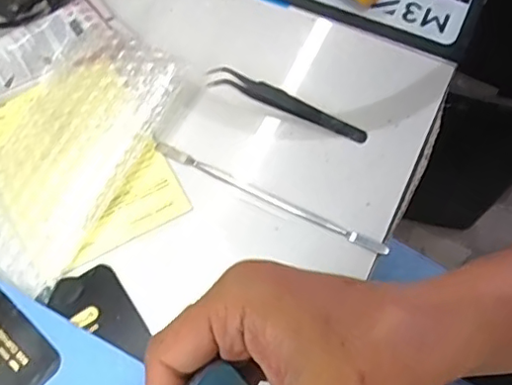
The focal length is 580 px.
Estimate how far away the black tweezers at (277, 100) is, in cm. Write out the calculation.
Edges: (207, 72), (367, 134)
Actual span across the line of sight ≈ 12.0 cm
Span in pixels = √((367 - 207)² + (134 - 72)²) = 172 px
Depth = focal length · actual span / span in pixels = 580 · 12.0 / 172 = 40.5 cm
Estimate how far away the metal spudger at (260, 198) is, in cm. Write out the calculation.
Edges: (157, 147), (388, 254)
Actual span across the line of sight ≈ 16.7 cm
Span in pixels = √((388 - 157)² + (254 - 147)²) = 255 px
Depth = focal length · actual span / span in pixels = 580 · 16.7 / 255 = 38.0 cm
